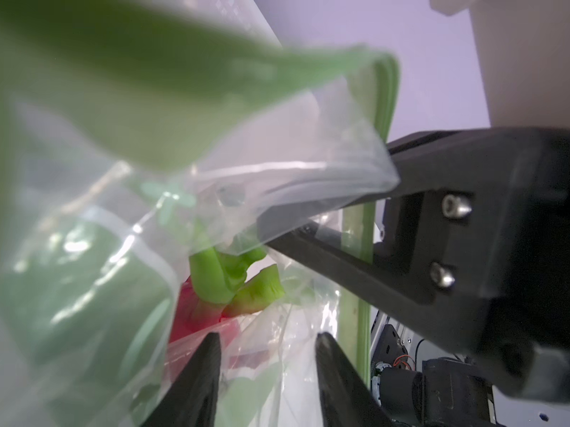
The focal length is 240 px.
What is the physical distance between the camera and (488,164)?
0.226 ft

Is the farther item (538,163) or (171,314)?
(171,314)

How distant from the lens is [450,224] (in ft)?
0.259

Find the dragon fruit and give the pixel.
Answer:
[191, 317]

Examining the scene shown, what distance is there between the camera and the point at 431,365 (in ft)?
1.036

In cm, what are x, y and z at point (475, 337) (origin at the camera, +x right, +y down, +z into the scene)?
(6.0, 3.7, 7.9)

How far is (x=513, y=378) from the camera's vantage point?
69 mm

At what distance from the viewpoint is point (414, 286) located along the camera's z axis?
3.48 inches

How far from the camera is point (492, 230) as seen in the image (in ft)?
0.233

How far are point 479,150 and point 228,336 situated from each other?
14.1cm

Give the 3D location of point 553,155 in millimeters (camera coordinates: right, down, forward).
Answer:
(70, -14, 66)

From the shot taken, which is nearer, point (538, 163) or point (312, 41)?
point (538, 163)

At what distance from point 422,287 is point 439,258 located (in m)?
0.012

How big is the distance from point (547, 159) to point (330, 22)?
1.765ft

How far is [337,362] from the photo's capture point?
7.8 centimetres

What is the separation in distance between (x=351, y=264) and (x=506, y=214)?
4.6 cm

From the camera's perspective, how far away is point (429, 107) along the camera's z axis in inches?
17.95

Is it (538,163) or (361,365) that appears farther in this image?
(361,365)
